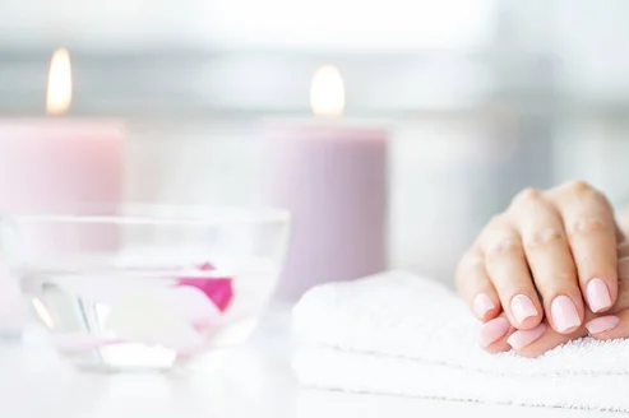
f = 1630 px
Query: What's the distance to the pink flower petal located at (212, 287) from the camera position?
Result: Its depth is about 796 mm.
